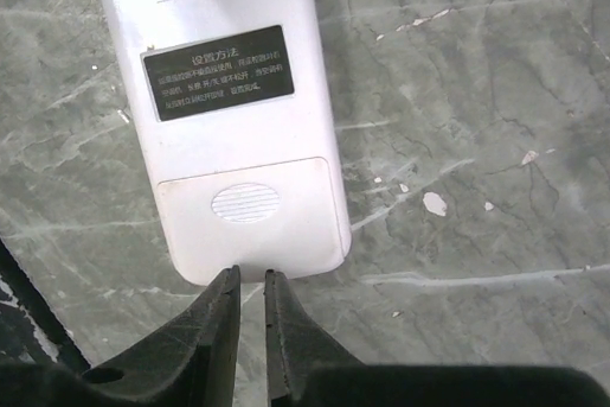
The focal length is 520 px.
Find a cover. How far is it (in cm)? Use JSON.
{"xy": [251, 220], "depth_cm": 14.4}
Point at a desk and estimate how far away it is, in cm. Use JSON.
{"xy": [531, 112], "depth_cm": 14.1}
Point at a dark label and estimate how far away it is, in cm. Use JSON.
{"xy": [217, 72], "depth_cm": 13.1}
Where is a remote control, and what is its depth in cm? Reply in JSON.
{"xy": [233, 112], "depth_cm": 13.4}
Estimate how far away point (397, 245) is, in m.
0.158
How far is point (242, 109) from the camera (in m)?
0.133
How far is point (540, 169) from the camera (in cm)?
14.6
